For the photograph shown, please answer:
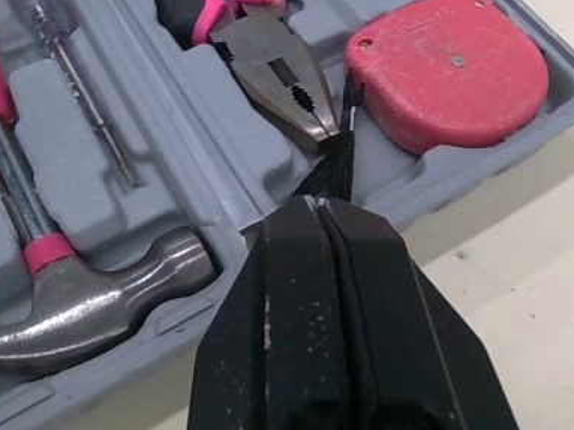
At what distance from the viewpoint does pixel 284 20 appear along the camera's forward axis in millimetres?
197

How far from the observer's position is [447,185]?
16.8cm

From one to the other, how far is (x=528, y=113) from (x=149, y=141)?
11.3 centimetres

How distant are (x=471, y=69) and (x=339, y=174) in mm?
55

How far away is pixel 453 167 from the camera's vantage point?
0.559 feet

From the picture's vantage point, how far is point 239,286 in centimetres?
7.3

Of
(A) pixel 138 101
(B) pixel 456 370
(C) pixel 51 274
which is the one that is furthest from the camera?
(A) pixel 138 101

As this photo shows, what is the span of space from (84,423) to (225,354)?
10.5cm

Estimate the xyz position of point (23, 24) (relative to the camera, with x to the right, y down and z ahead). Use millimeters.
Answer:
(-91, -65, 195)

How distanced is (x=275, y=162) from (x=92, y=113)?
5.8 centimetres

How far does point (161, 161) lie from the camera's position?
0.17 metres

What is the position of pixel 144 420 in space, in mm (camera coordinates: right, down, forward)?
(-36, 52, 153)

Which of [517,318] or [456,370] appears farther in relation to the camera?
[517,318]

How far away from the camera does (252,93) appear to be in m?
0.18

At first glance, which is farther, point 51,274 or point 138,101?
point 138,101

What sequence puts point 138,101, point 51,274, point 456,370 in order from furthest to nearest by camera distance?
1. point 138,101
2. point 51,274
3. point 456,370

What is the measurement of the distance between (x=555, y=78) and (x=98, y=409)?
6.62 inches

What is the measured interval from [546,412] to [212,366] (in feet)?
0.41

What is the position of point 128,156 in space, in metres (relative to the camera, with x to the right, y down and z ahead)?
(-0.046, -0.017, 0.169)

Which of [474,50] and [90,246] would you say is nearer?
[90,246]

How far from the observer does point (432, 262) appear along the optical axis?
6.82 inches

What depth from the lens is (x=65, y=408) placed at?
0.14m

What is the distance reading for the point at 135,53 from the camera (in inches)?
7.14
